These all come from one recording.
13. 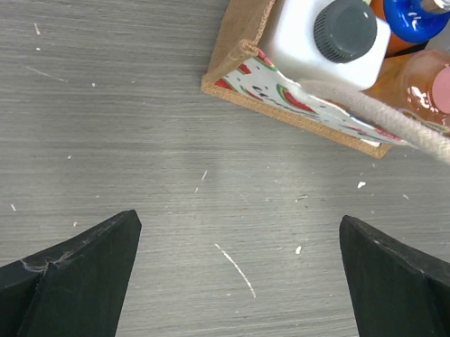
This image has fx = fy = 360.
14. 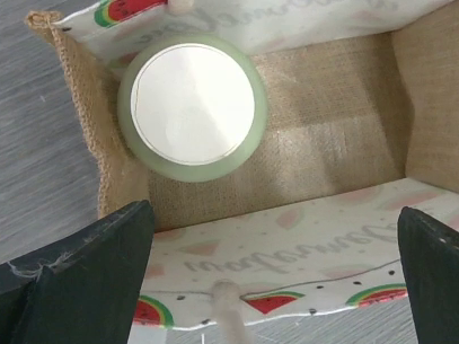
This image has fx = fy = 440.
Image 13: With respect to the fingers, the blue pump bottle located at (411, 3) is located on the right.
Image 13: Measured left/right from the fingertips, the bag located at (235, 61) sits 4 mm to the left.
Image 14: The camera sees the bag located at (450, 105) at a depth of 256 mm.
